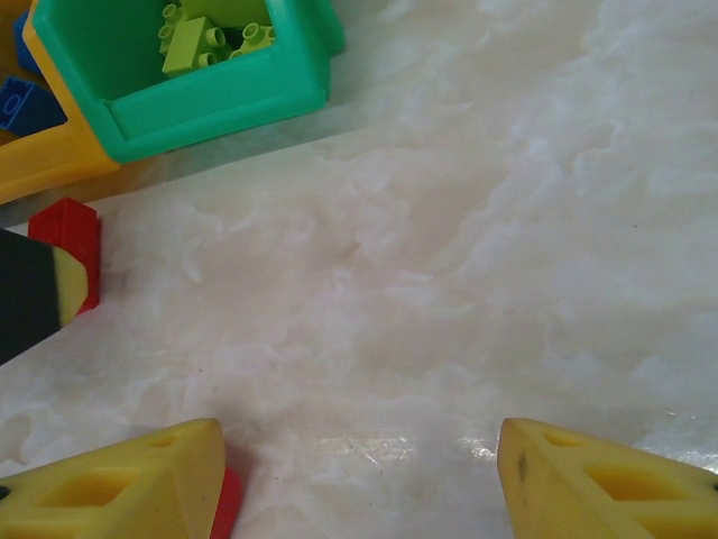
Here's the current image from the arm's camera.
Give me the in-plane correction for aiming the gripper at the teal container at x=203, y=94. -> I'd say 7.0 cm to the left and 5.9 cm up.
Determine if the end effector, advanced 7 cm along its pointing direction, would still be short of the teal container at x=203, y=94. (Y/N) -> Y.
